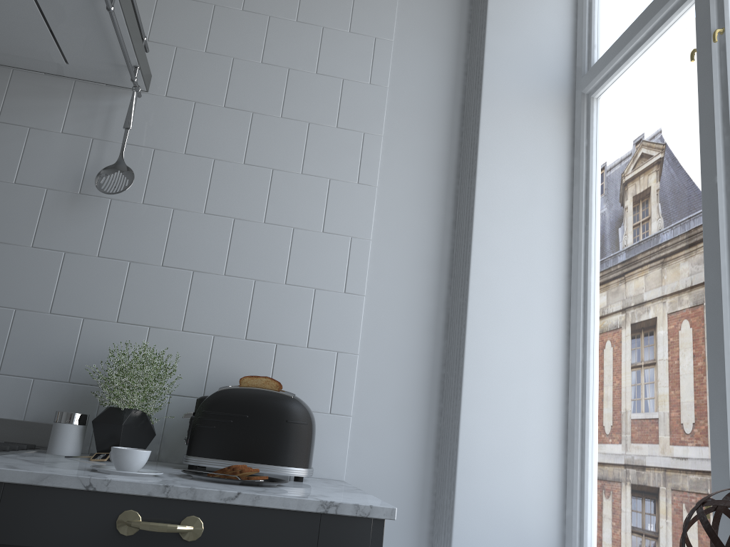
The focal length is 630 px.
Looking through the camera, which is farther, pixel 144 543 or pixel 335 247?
pixel 335 247

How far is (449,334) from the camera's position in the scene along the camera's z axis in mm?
1785

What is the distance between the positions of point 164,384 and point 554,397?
1.02 metres

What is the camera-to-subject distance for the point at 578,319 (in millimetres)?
1736

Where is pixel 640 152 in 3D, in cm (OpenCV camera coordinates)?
(70, -31, 162)

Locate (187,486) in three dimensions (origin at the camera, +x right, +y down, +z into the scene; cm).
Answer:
(-28, 34, 101)

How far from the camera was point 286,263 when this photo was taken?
1.77 m

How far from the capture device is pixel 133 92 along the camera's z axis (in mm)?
1709

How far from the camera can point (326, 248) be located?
5.89 ft

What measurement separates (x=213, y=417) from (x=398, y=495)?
1.83ft

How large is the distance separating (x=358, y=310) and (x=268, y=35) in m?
0.89

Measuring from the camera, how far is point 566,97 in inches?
77.1

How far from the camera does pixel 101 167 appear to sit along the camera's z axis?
1.74m

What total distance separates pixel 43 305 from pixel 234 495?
35.9 inches

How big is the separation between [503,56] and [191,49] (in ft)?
3.11

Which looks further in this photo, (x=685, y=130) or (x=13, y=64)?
(x=13, y=64)

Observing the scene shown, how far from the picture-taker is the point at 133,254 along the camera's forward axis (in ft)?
5.58

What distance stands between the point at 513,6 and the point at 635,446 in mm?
1376

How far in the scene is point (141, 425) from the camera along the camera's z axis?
1.45 meters

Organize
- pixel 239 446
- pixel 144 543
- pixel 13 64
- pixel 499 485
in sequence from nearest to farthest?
pixel 144 543 < pixel 239 446 < pixel 499 485 < pixel 13 64

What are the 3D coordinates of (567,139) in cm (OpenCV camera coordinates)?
(62, -41, 192)

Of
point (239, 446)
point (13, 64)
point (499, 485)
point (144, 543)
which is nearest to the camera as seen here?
point (144, 543)
